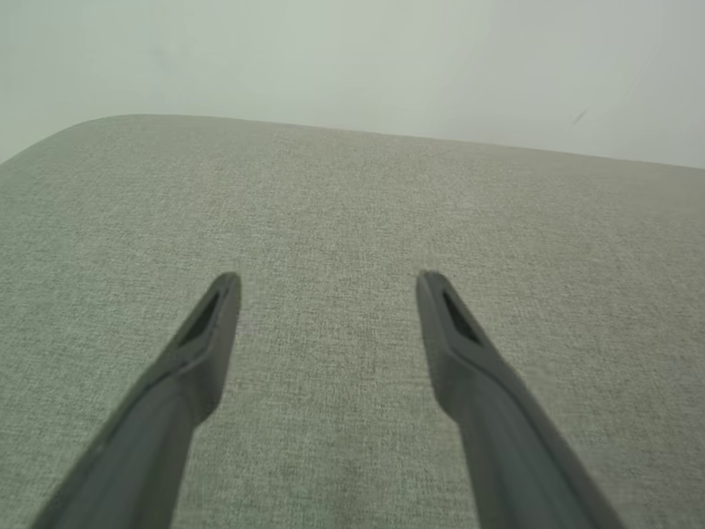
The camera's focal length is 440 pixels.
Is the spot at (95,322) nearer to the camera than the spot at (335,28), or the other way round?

I'd say the spot at (95,322).

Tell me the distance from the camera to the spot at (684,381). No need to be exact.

Maybe 204 mm.

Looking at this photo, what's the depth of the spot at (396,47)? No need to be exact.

Around 547 mm.

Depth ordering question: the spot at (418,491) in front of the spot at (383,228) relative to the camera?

yes

